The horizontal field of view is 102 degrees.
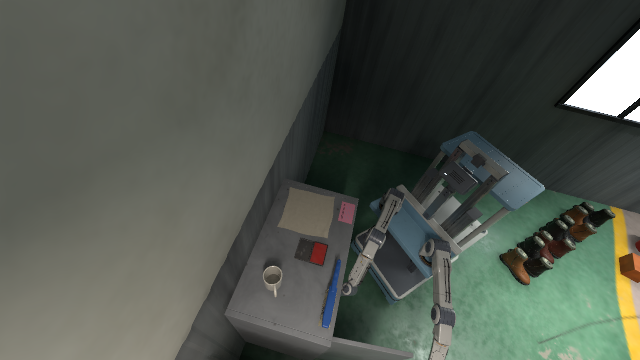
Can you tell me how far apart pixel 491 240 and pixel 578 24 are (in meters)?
1.82

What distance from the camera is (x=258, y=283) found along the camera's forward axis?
115.6cm

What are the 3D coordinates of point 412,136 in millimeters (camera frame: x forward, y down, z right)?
(2932, -487, 1036)

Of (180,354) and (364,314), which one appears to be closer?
(180,354)

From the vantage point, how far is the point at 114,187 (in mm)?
370

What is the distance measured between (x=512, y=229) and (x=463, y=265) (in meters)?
0.77

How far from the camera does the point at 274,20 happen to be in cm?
77.2

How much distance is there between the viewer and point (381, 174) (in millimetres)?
2856

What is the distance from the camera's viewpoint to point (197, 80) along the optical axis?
48.9 centimetres

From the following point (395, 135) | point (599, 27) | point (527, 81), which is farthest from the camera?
point (395, 135)

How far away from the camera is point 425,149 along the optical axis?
118.92 inches

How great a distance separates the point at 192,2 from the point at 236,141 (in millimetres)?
364

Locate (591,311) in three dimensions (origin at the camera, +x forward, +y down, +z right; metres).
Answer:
(2.198, 1.104, 2.279)

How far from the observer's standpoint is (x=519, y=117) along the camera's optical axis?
2.48 m

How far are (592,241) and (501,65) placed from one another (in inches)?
81.11

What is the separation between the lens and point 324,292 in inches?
45.94

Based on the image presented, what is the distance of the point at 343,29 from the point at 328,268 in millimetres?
2017

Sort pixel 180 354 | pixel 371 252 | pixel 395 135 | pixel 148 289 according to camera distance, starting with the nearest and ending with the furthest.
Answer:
pixel 148 289
pixel 180 354
pixel 371 252
pixel 395 135

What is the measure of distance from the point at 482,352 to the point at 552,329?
67.6cm

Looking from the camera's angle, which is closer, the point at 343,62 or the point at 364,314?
the point at 364,314

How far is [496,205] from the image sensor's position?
9.137 ft

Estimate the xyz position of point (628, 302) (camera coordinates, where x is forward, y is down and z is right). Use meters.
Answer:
(2.289, 1.071, 2.696)
